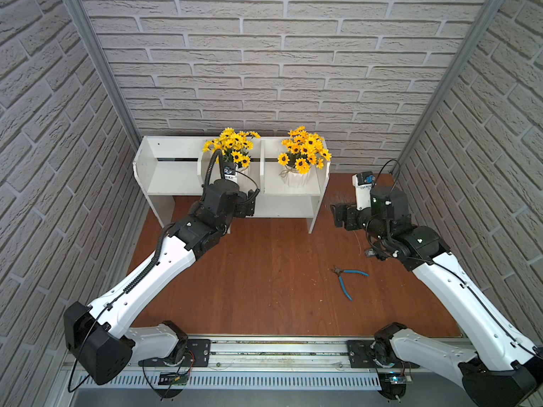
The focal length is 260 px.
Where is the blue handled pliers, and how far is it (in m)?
(339, 272), 0.917 m
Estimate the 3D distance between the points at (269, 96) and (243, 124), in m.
0.17
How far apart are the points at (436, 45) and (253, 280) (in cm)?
99.4
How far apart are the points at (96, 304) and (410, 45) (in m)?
1.09
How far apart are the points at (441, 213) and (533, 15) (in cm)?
60.1
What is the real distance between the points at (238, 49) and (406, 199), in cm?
70.1
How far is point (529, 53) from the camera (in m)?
0.64
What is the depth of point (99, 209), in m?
0.89
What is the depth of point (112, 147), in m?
0.97
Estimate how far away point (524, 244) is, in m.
0.65
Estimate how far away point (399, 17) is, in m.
0.78
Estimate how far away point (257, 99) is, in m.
1.00
